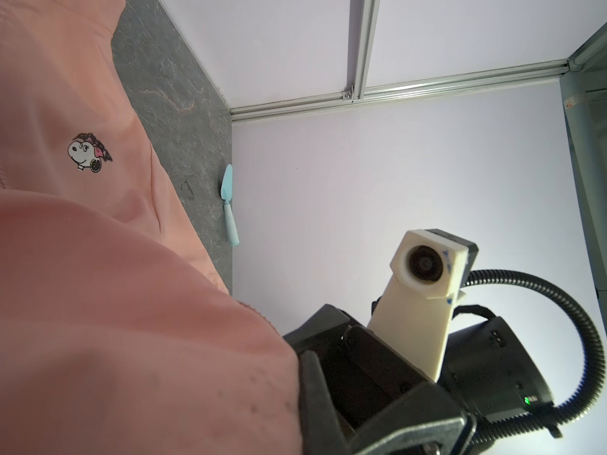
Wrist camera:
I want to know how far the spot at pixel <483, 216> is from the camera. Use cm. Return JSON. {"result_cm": 72.3}
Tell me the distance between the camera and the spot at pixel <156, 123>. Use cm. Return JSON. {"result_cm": 40.9}
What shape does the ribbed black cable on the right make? It bends round in a curved arc.
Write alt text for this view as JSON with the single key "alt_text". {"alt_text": "A robot gripper beside pink fabric with a small cartoon dog on it, with a light blue tool on a grey surface nearby."}
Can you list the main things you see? Pink fabric, light blue spatula-like tool, black gripper, camera, ribbed cable, pale walls, grey surface
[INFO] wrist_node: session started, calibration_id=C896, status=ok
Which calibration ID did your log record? C896
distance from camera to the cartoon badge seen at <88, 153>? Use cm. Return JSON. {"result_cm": 25.7}
